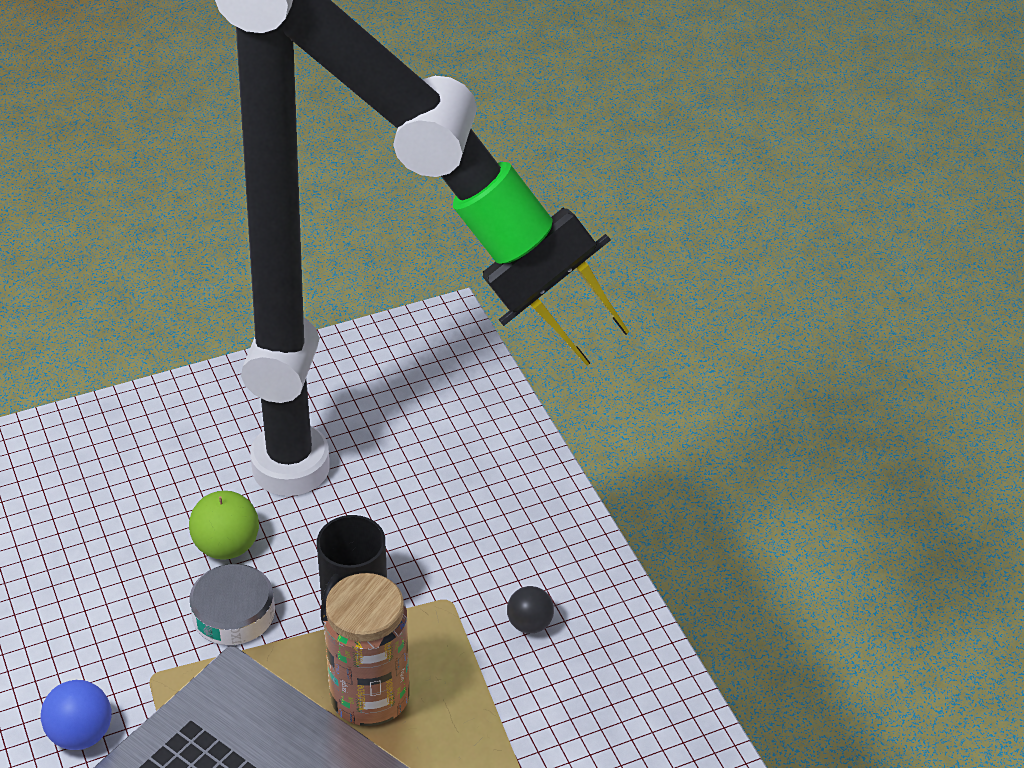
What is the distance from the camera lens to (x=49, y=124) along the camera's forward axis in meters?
3.81

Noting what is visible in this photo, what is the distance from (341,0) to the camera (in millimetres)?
4141

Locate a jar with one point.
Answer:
(367, 649)

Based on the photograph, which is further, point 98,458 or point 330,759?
point 98,458

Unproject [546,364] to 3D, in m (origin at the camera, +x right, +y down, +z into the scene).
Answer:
(0.061, -0.035, 3.348)

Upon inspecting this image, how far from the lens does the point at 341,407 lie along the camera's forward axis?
7.094ft

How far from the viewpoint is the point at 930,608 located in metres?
2.98

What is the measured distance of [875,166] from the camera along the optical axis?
3.76 m

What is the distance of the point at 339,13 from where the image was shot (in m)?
1.67

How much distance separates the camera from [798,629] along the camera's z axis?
2.94 metres

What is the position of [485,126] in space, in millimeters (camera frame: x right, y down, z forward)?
(-54, -523, 3832)

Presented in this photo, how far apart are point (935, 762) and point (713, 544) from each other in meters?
0.51

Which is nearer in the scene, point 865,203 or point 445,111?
point 445,111

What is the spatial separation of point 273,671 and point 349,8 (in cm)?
248.7

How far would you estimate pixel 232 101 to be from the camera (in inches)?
152.55

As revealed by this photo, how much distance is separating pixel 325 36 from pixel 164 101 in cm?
229.2

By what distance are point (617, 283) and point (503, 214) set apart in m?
1.74

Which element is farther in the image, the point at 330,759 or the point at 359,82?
the point at 330,759
